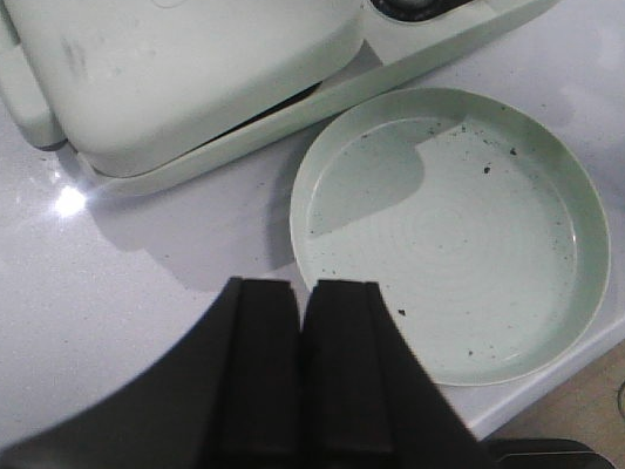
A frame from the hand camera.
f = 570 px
- camera range to the spot at pixel column 331, row 122: 377 millimetres
- farther of the spot at pixel column 577, row 130 and the spot at pixel column 194, row 340: The spot at pixel column 577, row 130
- the spot at pixel column 233, row 82 distance from lens: 275 millimetres
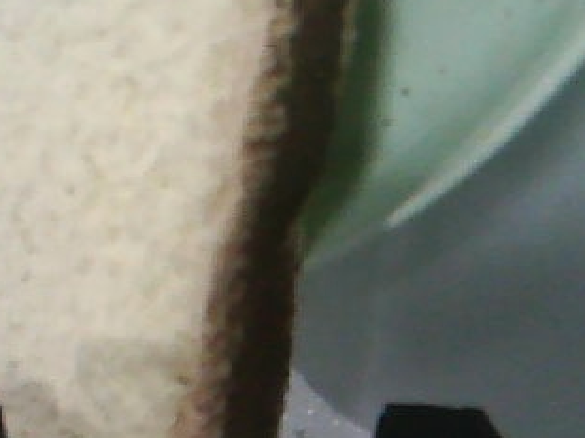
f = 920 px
- camera range to the spot at pixel column 493, row 121: 123 millimetres
- the spot at pixel column 531, row 44 distance from lens: 116 millimetres
